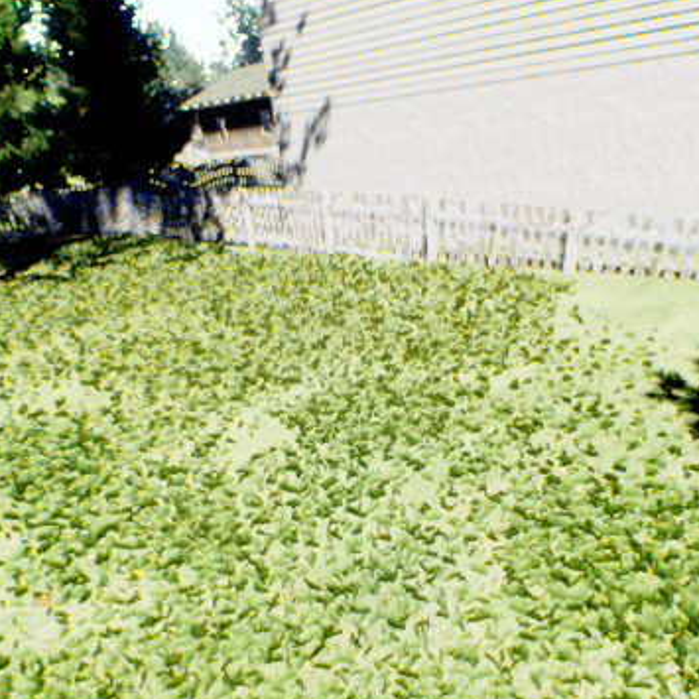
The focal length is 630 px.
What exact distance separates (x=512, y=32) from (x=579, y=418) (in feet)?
26.9

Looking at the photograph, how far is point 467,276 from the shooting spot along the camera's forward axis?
33.8 feet

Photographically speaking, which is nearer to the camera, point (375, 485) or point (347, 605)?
point (347, 605)

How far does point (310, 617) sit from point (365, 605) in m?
0.34

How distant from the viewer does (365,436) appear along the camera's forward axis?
5434mm

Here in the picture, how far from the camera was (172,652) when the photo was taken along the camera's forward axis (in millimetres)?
3444

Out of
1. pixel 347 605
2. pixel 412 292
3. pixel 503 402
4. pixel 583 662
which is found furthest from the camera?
pixel 412 292

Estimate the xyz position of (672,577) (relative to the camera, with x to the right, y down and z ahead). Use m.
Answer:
(1.95, 1.38, 3.58)

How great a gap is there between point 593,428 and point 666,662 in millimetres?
2492

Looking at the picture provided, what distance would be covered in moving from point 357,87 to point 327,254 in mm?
3401

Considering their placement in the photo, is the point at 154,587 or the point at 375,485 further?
the point at 375,485

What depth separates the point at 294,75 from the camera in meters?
14.7

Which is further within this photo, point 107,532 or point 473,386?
point 473,386

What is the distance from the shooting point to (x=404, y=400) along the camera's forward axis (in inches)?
238

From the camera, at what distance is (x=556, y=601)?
3.45 m

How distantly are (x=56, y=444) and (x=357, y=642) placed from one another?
3.86m

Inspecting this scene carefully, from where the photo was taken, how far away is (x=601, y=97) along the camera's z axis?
10668 millimetres

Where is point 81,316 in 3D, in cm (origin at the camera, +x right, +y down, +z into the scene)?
(-444, -47, 1079)

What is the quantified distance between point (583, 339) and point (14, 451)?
604 cm

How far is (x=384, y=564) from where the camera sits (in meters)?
3.88

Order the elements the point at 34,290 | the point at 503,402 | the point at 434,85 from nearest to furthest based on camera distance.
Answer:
the point at 503,402, the point at 434,85, the point at 34,290

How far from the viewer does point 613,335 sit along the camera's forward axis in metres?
7.26

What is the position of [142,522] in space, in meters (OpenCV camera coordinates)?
(-1.57, 1.33, 4.64)
